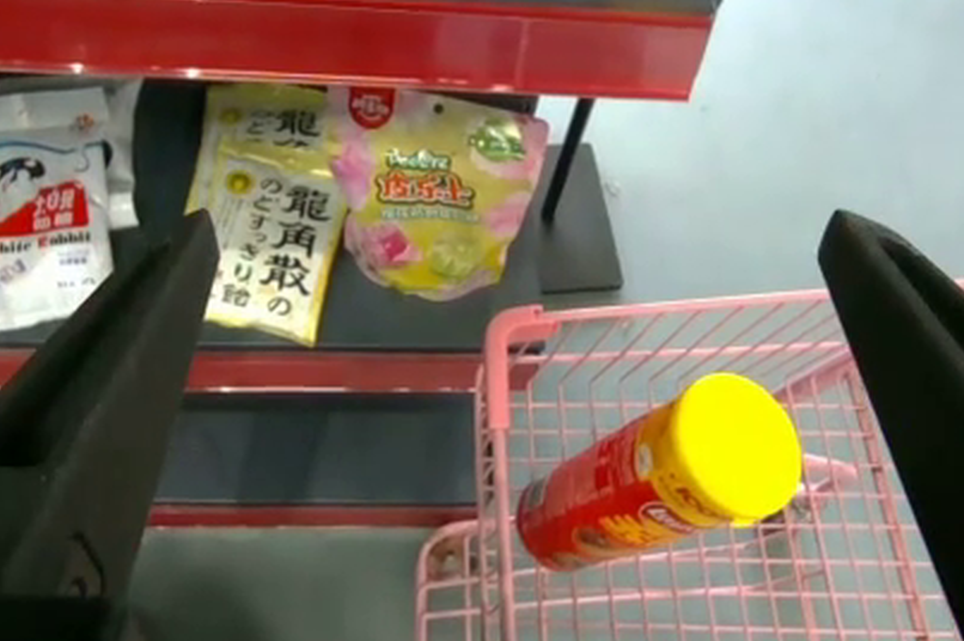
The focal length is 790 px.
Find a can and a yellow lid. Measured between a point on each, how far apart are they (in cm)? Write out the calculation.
Can: pixel (692, 472), depth: about 35.8 cm
Yellow lid: pixel (735, 443), depth: about 36.9 cm
Offset in the image plane: about 2.6 cm
Depth offset = 36.9 - 35.8 = 1.1 cm
Straight-line distance = sqrt(offset in the image plane^2 + depth offset^2) = sqrt(2.6^2 + 1.1^2) = 2.8 cm
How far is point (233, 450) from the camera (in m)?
1.048
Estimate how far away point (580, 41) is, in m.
0.346
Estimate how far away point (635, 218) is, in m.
1.486
